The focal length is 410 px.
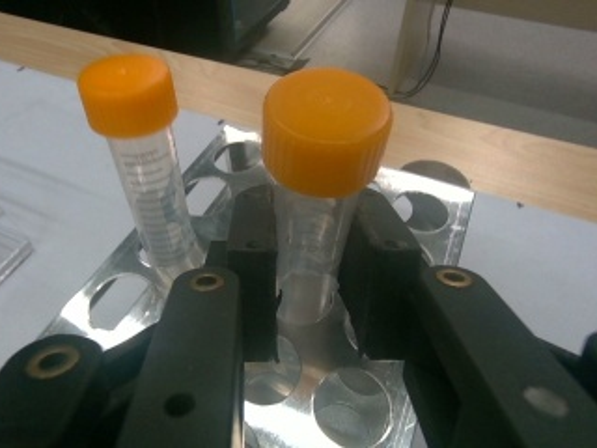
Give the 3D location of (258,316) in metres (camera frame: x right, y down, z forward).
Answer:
(-0.008, 0.018, 0.079)

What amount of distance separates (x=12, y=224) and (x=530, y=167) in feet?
1.098

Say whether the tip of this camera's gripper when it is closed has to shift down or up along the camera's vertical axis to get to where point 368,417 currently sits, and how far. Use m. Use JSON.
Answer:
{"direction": "down", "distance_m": 0.032}

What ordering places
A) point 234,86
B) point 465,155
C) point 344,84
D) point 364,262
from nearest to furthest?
point 344,84 → point 364,262 → point 465,155 → point 234,86

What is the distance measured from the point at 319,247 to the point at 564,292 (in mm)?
185

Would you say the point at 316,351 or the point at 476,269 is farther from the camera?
the point at 476,269

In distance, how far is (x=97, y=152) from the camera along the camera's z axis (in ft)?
0.880

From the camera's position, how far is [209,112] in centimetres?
33.2

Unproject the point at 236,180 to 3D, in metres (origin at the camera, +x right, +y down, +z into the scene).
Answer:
(-0.023, -0.016, 0.150)

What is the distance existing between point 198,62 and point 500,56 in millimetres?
1754

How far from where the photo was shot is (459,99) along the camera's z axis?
152.5 cm

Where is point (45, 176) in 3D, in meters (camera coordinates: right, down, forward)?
(-0.164, -0.031, 0.252)

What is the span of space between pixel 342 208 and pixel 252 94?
1.004 ft

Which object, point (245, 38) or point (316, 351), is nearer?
point (316, 351)

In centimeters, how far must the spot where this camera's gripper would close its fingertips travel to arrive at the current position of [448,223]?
5.4

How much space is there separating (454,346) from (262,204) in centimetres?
4.9

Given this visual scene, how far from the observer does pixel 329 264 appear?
8.6 centimetres

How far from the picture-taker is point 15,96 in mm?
309

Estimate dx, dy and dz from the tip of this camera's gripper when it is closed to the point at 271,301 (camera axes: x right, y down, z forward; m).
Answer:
(-0.008, 0.007, -0.033)

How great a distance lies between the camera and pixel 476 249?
8.82 inches

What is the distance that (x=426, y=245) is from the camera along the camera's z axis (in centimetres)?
12.8

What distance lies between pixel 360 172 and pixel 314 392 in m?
0.053

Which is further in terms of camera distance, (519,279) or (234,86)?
(234,86)

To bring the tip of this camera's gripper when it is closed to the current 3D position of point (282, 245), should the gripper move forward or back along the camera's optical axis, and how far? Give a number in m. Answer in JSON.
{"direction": "back", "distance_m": 0.030}

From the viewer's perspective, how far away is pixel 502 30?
1902 millimetres

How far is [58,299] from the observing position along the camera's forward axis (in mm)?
197

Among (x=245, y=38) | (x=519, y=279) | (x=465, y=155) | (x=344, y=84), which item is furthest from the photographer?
(x=245, y=38)
